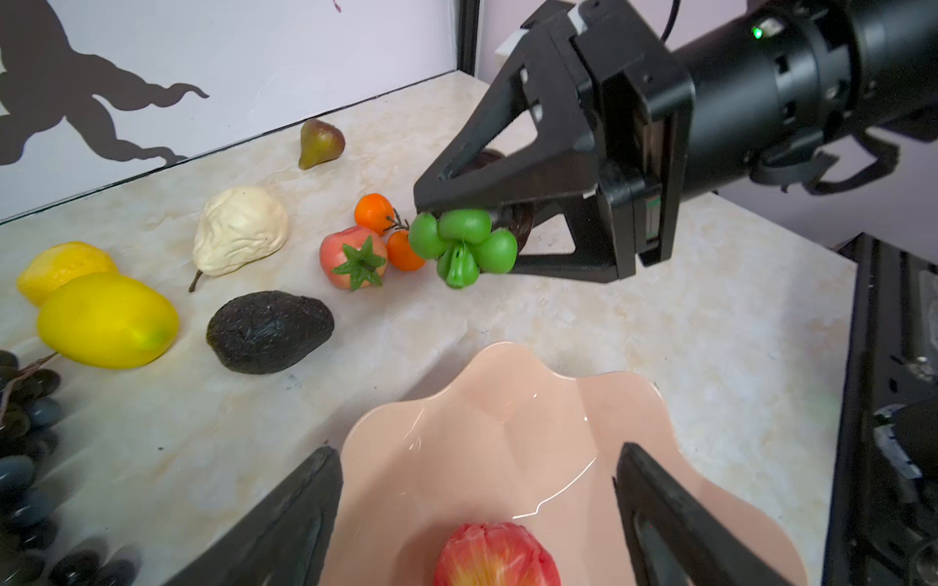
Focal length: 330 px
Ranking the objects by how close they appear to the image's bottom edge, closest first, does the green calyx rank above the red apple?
no
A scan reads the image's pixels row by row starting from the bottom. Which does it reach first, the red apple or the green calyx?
the red apple
